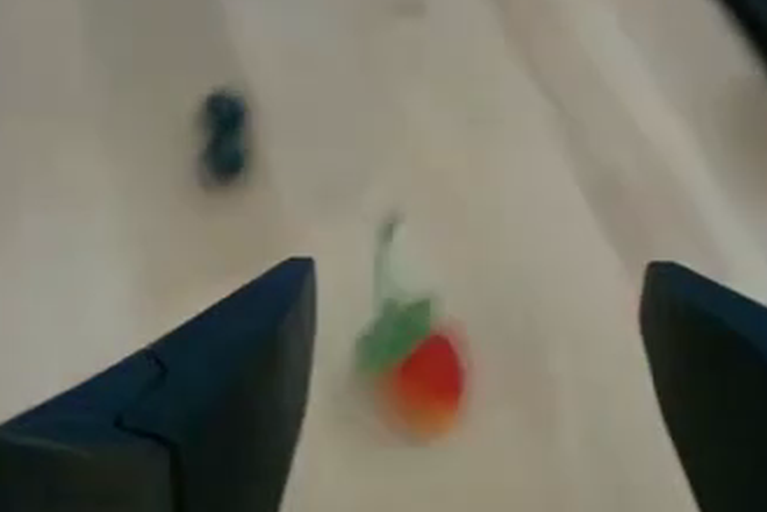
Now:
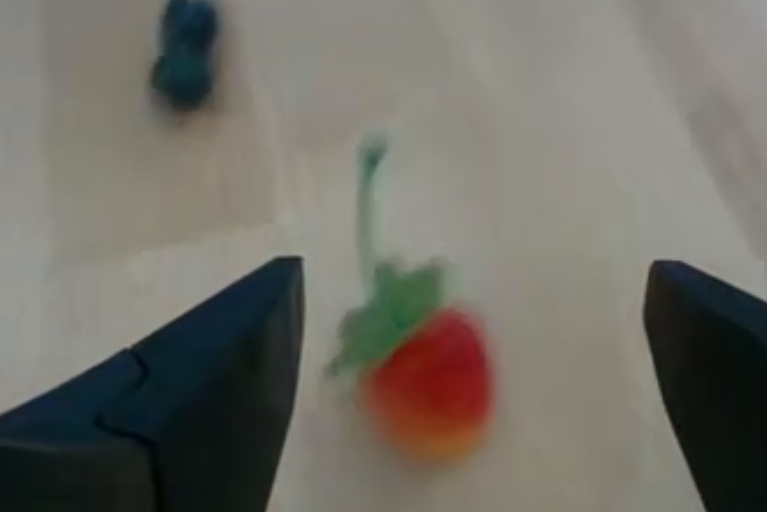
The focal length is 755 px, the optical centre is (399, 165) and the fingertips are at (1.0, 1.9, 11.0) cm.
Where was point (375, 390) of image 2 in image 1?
[377, 382]
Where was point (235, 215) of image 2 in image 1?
[274, 260]
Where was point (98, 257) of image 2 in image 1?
[169, 285]
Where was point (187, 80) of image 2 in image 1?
[230, 157]
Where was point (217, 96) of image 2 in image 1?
[249, 169]
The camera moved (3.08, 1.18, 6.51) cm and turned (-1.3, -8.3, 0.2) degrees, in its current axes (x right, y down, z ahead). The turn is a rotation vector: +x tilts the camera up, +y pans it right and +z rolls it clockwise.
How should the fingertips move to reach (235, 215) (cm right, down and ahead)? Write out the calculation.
In image 1: (274, 260)
Lens distortion: small
With the camera's turn undone = (274, 260) rotated by (1.3, 8.3, -0.2) degrees = (385, 242)
Parallax in x = 385 - 235 = 150 px
Pixels from centre = 385 - 399 = -14 px
Depth = (focal length · move right - pixels from centre · move ahead) / parallax = (755 · 3.08 - (-14) · 6.51) / 150 = (2325.4 - (-91.14)) / 150 = 2416.54 / 150 = 16.1 cm
Right of the camera = (x - centre x) · depth / focal length = (235 - 399) · 16.1 / 755 = -3.5 cm
Down from the camera = (y - centre y) · depth / focal length = (215 - 165) · 16.1 / 755 = 1.1 cm
From the fingertips = (right, down, depth) - fingertips = (-3.5, 1.1, 16.1) - (1.0, 1.9, 11.0) = (-4.5, -0.8, 5.1) cm
Between the fingers? no
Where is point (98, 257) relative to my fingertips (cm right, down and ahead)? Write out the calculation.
In image 1: (169, 285)
Lens distortion: small
With the camera's turn undone = (169, 285) rotated by (1.3, 8.3, -0.2) degrees = (285, 264)
Parallax in x = 285 - 98 = 187 px
Pixels from centre = 285 - 399 = -114 px
Depth = (focal length · move right - pixels from centre · move ahead) / parallax = (755 · 3.08 - (-114) · 6.51) / 187 = (2325.4 - (-742.14)) / 187 = 3067.54 / 187 = 16.4 cm
Right of the camera = (x - centre x) · depth / focal length = (98 - 399) · 16.4 / 755 = -6.5 cm
Down from the camera = (y - centre y) · depth / focal length = (257 - 165) · 16.4 / 755 = 2.0 cm
From the fingertips = (right, down, depth) - fingertips = (-6.5, 2.0, 16.4) - (1.0, 1.9, 11.0) = (-7.5, 0.1, 5.4) cm
Between the fingers? no
